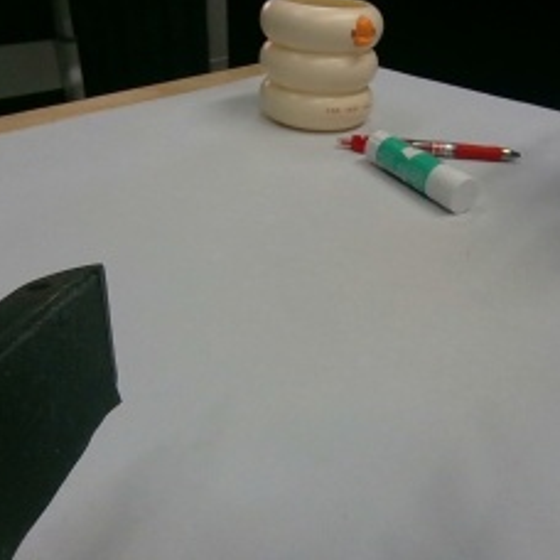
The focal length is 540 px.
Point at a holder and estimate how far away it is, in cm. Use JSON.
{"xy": [320, 65], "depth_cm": 42.9}
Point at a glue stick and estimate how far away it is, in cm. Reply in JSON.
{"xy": [423, 170], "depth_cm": 36.1}
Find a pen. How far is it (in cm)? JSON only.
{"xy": [460, 151], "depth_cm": 43.8}
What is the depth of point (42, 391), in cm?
7.1
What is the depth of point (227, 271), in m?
0.28
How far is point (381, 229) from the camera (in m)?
0.33
